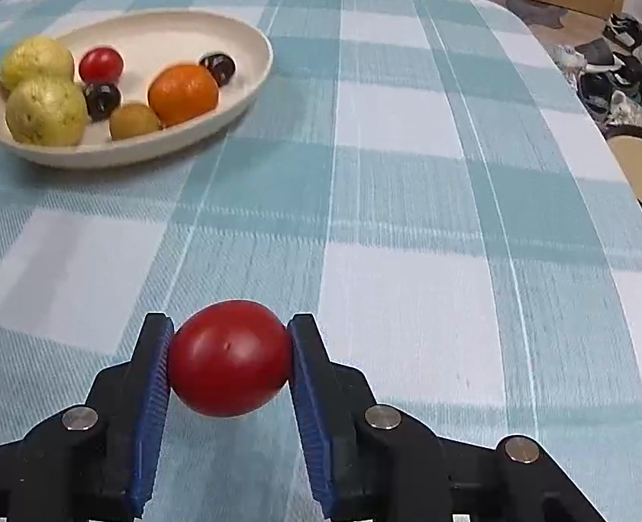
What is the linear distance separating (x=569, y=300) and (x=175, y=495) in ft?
0.661

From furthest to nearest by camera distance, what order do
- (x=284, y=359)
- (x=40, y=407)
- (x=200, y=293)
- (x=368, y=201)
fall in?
(x=368, y=201) > (x=200, y=293) > (x=40, y=407) > (x=284, y=359)

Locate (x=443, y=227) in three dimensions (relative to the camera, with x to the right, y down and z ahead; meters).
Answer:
(0.067, -0.017, 0.246)

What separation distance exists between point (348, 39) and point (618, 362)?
348 mm

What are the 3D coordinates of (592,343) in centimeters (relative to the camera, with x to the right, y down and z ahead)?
(13.6, 4.3, 20.2)

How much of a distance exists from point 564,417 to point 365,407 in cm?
14.1

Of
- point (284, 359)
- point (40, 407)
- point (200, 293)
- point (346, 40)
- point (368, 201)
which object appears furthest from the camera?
point (346, 40)

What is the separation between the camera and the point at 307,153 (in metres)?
0.281

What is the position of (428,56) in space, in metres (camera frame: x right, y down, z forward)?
(0.103, -0.179, 0.385)

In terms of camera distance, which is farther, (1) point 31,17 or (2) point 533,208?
(1) point 31,17

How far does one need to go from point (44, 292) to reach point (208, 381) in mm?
144

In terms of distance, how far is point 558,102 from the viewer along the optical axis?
352 millimetres

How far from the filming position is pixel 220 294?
0.210 meters

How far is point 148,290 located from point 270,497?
0.111 m

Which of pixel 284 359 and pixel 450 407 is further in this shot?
pixel 450 407

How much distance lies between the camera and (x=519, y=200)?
0.871 ft

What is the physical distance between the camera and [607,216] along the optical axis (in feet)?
0.858

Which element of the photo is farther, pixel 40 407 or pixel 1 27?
pixel 1 27

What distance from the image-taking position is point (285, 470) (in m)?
0.161

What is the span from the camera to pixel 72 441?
6.6cm

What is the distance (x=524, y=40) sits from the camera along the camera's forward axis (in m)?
0.440

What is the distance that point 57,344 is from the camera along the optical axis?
183mm

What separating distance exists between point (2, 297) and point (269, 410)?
0.473ft
